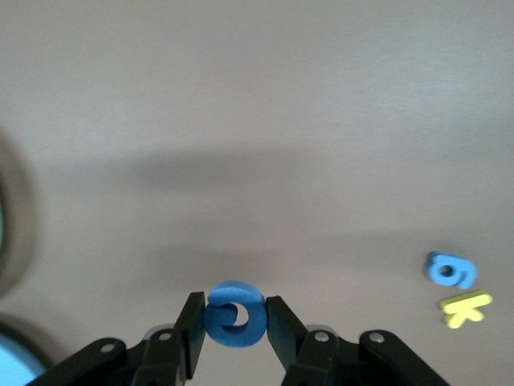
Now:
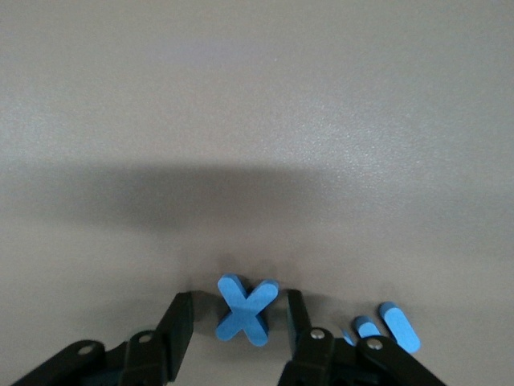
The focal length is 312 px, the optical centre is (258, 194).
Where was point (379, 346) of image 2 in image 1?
on the gripper
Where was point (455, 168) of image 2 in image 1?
out of view
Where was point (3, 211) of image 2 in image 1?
[483, 158]
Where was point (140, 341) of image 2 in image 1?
on the gripper
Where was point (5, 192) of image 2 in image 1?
[484, 144]
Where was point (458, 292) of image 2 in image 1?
out of view
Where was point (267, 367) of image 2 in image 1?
out of view
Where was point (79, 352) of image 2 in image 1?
on the gripper
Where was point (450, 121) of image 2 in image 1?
out of view
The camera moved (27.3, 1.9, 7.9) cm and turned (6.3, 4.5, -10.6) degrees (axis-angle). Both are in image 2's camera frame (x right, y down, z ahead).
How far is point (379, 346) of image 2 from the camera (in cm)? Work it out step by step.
In image 1: it moves with the camera, so can't triangulate
Depth by eye ≈ 10.4 cm
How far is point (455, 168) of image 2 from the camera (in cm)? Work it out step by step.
In image 1: out of view, so can't triangulate
Depth by eye ≈ 14.4 cm
